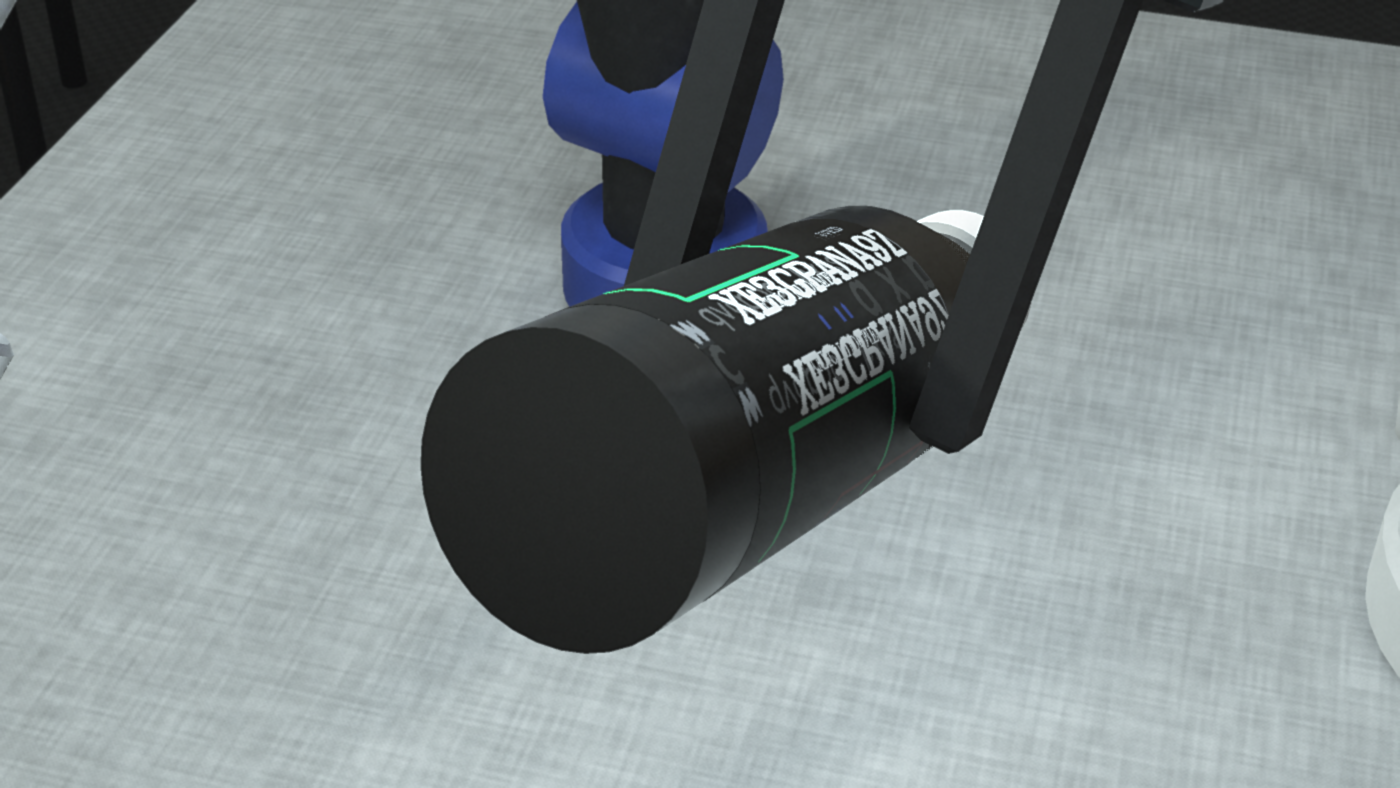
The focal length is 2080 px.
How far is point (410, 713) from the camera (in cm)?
65.6
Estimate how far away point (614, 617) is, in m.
0.285
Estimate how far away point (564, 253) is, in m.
0.808
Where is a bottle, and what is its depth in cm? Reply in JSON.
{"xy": [687, 422], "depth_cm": 27.3}
